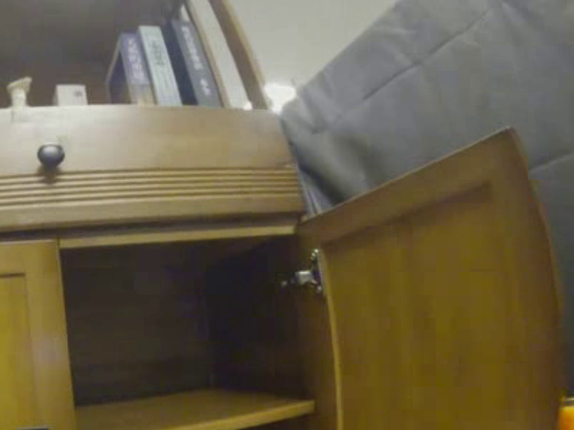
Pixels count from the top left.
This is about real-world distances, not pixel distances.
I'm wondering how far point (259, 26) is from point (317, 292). around 227.4 cm
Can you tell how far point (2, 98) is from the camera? around 79.5 cm
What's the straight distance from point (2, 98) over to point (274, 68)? around 179.9 cm
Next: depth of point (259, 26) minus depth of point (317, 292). around 188.1 cm
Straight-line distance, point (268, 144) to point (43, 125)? around 26.9 cm
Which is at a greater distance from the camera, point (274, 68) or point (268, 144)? point (274, 68)
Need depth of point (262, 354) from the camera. around 64.1 cm
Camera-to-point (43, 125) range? around 43.6 cm
